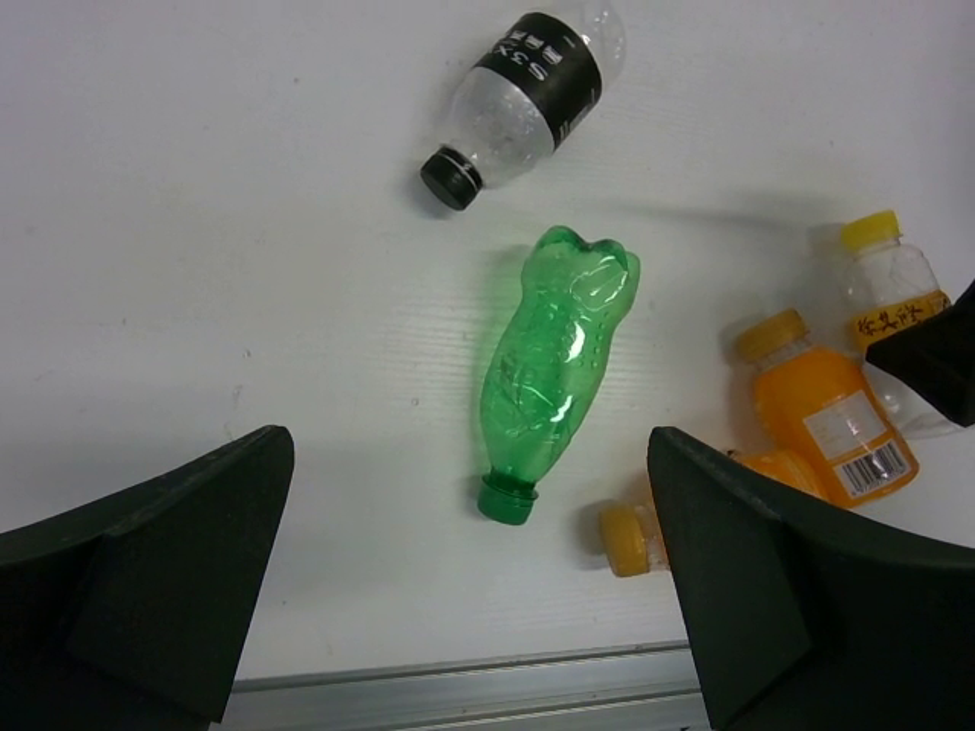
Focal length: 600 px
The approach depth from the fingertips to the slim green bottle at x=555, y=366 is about 10.6 cm.
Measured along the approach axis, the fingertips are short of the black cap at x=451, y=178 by 18.9 cm.
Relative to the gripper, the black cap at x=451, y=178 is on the left.
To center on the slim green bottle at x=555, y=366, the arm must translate right.
